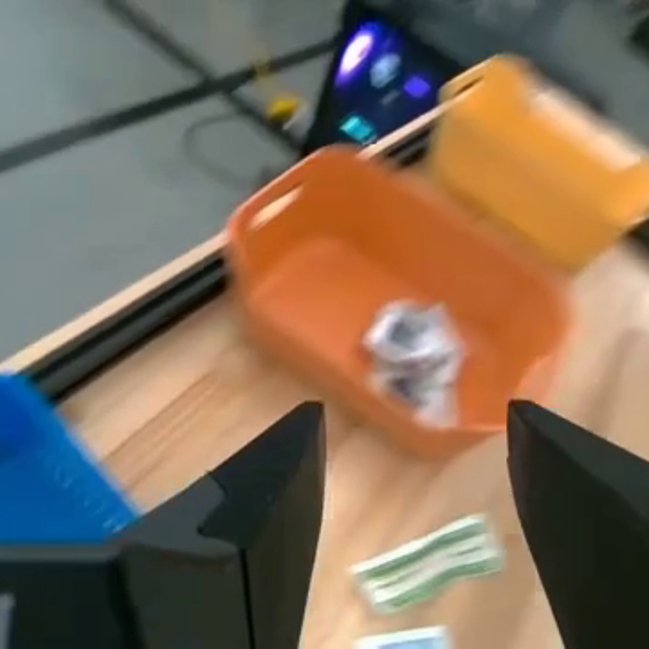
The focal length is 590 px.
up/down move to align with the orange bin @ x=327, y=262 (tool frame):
down by 4.6 centimetres
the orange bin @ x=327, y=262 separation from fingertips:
33.5 centimetres
